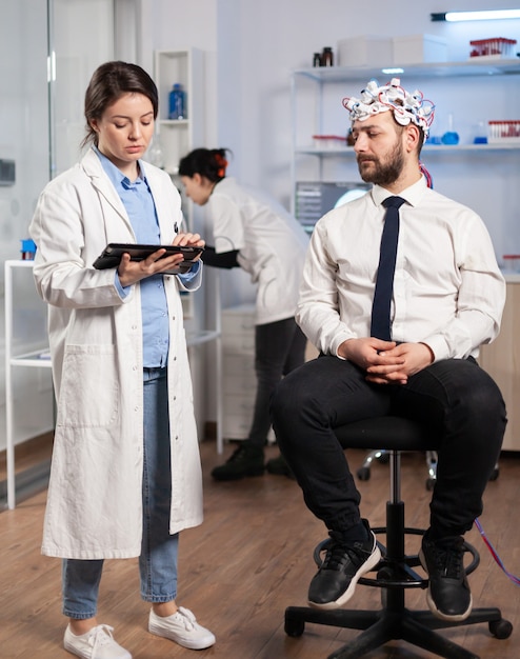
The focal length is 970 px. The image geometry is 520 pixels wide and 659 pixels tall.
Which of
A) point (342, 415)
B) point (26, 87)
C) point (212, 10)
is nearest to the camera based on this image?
point (342, 415)

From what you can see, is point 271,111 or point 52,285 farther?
point 271,111

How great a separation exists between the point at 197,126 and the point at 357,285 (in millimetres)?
2455

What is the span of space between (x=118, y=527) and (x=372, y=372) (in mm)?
663

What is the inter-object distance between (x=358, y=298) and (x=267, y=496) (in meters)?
1.63

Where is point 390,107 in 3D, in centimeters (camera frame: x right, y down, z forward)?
(30, -52, 226)

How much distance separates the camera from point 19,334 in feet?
12.3

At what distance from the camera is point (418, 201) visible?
2289 millimetres

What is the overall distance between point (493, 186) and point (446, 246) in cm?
257

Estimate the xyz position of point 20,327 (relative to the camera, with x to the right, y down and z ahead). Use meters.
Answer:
(-0.93, -0.01, 3.77)

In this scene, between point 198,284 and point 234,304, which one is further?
point 234,304

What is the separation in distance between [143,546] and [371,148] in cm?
109

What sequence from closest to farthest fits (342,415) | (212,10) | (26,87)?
1. (342,415)
2. (26,87)
3. (212,10)

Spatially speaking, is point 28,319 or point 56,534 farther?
point 28,319

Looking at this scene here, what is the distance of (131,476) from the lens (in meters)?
2.17

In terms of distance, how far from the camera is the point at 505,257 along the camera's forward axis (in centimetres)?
452

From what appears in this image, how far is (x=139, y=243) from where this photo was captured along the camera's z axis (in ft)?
7.14

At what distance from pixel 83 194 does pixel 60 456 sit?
59cm

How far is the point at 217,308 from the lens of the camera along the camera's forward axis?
14.5 ft

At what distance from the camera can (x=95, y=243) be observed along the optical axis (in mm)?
2168

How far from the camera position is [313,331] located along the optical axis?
228cm

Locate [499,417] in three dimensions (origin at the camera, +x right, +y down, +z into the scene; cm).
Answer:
(50, 18, 201)

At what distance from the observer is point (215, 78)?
4570 mm
